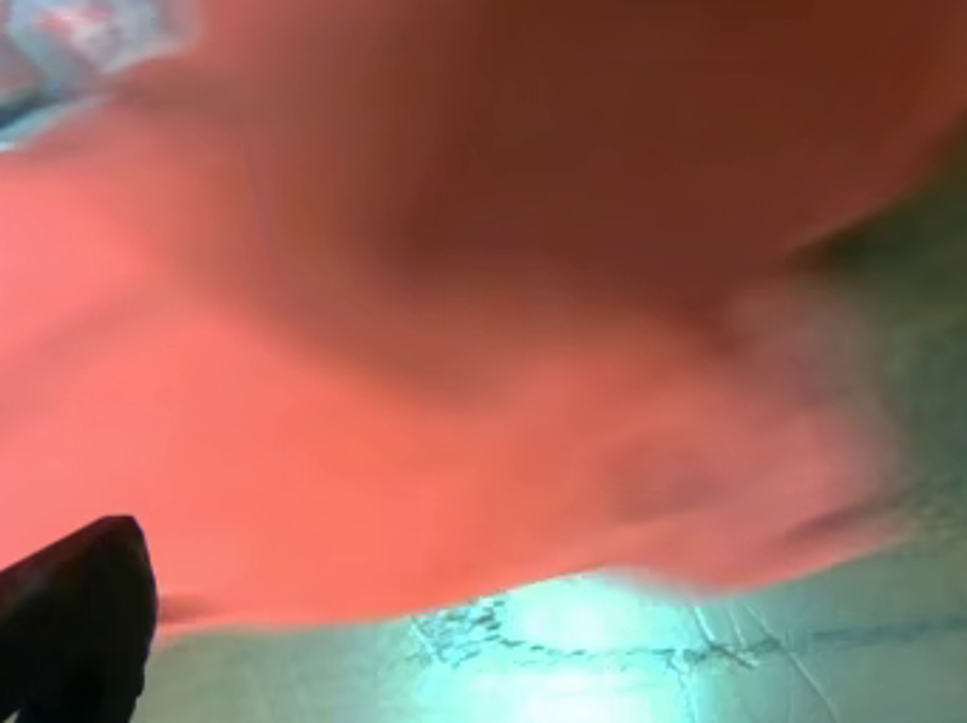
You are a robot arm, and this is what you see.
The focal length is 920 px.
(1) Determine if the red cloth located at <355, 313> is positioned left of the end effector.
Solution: Yes.
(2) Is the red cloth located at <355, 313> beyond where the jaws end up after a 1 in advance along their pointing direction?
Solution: Yes.
